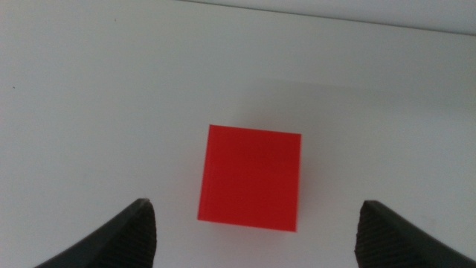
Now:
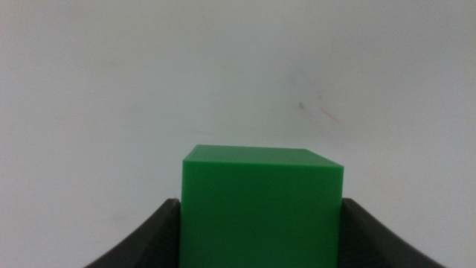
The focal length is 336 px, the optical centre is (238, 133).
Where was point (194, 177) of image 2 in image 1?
moved
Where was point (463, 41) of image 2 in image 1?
out of view
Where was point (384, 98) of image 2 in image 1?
out of view
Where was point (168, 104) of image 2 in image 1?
out of view
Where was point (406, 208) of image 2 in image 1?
out of view
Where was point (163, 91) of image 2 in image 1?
out of view
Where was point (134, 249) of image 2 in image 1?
on the gripper
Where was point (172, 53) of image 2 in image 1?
out of view
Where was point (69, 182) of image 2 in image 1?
out of view
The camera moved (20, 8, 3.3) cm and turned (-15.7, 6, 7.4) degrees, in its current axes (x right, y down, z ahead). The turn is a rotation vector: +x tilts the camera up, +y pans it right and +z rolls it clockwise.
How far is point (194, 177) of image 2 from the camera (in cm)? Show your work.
Match in image 1: it moved, so can't triangulate
Depth ≈ 11.3 cm
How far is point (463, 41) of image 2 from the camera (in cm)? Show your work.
Match in image 1: out of view, so can't triangulate
Depth ≈ 22.0 cm
